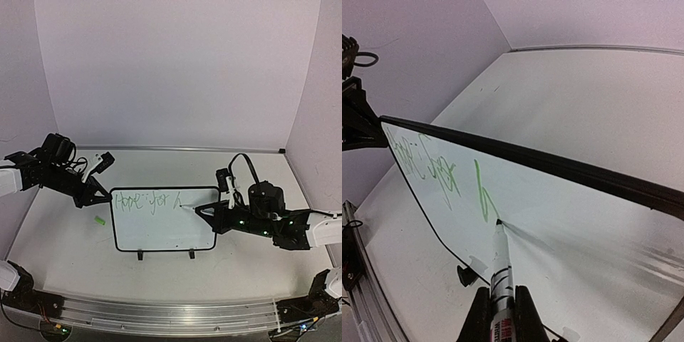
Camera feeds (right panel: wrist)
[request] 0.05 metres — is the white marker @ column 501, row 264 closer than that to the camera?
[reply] No
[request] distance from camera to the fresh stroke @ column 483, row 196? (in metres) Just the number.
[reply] 0.14
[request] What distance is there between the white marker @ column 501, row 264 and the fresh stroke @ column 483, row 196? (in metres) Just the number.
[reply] 0.05
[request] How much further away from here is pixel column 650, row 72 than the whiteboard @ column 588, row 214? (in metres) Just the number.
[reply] 0.32
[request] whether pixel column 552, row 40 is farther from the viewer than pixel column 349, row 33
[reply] Yes
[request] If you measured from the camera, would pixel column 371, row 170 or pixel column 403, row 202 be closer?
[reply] pixel column 403, row 202
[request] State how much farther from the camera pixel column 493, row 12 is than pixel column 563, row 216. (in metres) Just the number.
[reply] 0.60
